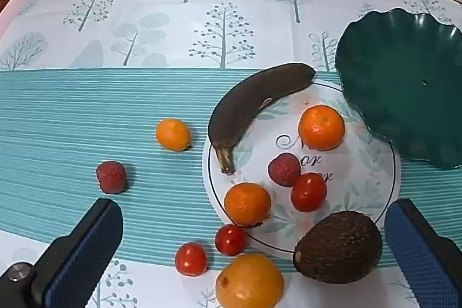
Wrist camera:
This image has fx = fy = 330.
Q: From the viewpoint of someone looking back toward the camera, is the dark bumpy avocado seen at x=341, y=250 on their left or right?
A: Left
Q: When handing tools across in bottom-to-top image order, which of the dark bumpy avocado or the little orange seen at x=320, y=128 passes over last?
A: The little orange
